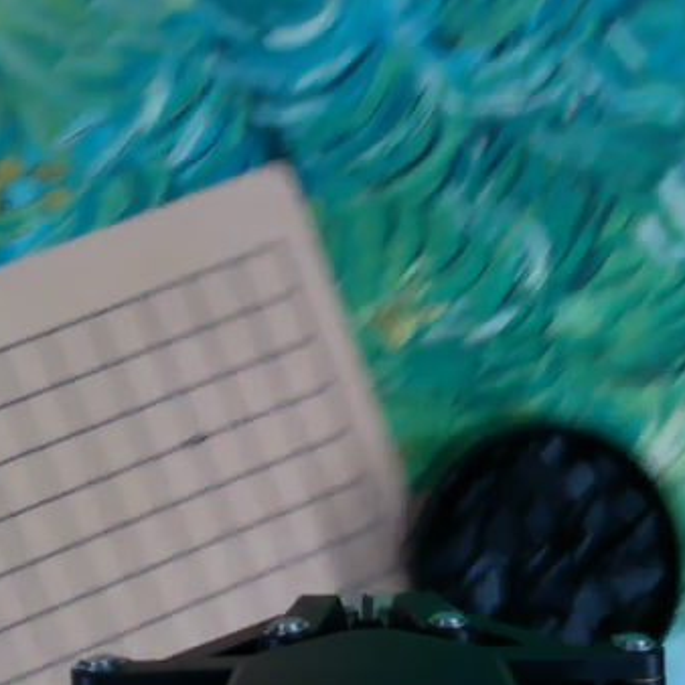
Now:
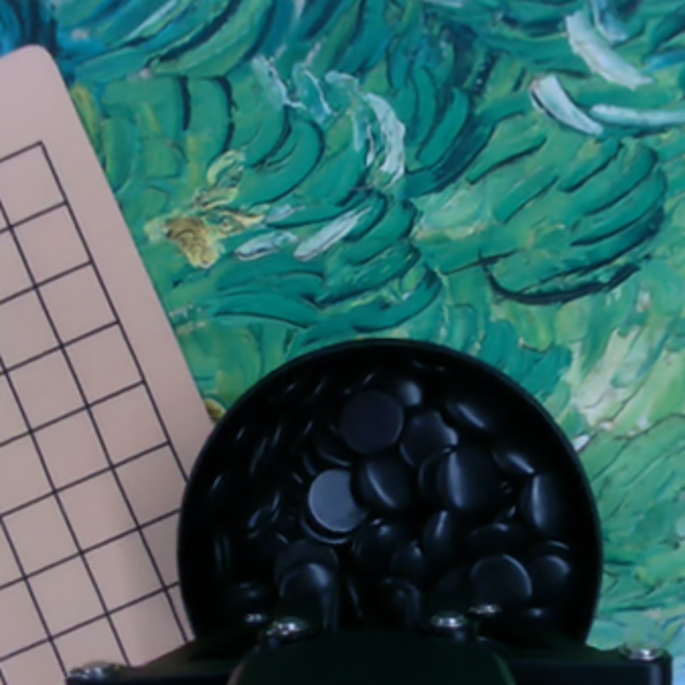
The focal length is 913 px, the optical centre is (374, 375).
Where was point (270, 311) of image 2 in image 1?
[444, 380]
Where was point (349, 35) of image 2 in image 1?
[513, 178]
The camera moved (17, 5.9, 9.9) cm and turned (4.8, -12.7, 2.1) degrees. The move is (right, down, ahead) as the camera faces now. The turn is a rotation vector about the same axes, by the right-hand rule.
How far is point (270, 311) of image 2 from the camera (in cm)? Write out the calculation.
In image 1: (444, 380)
Lens distortion: small
Without the rotation = (444, 380) rotated by (-4.8, 12.7, -2.1) degrees = (657, 452)
Parallax in x = 657 - 270 = 387 px
Pixels from centre = 657 - 374 = 283 px
Depth = (focal length × move right - pixels from centre × move ahead) / parallax = (913 × 17 - 283 × 9.9) / 387 = (15521 - 2801.7) / 387 = 12719.3 / 387 = 32.9 cm
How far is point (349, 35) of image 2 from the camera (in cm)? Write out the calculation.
In image 1: (513, 178)
Lens distortion: small
Without the rotation = (513, 178) rotated by (-4.8, 12.7, -2.1) degrees = (721, 239)
Parallax in x = 721 - 349 = 372 px
Pixels from centre = 721 - 374 = 347 px
Depth = (focal length × move right - pixels from centre × move ahead) / parallax = (913 × 17 - 347 × 9.9) / 372 = (15521 - 3435.3) / 372 = 12085.7 / 372 = 32.5 cm
